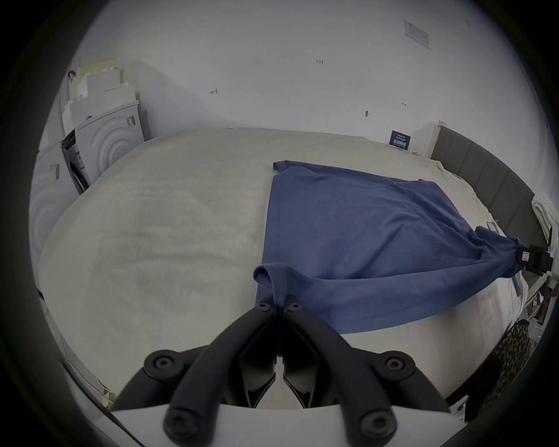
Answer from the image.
(1) depth of pixel (188,282)
1) 15.6 in 2) 5.4 in 3) 10.9 in 4) 7.7 in
Solution: 4) 7.7 in
(2) Find the depth of pixel (309,208).
1) 17.2 in 2) 11.0 in 3) 7.0 in
Solution: 2) 11.0 in
(3) How far off is pixel (177,144) from whoever took this picture?
1) 12.7 in 2) 25.3 in 3) 6.4 in 4) 3.2 in
Solution: 2) 25.3 in
(4) what is distance between pixel (309,208) and pixel (228,109)
1) 24.0 in 2) 39.1 in 3) 63.8 in
Solution: 2) 39.1 in
(5) Give me the range from the camera to pixel (362,219).
1) 10.0 in 2) 4.3 in 3) 6.5 in 4) 2.8 in
Solution: 1) 10.0 in
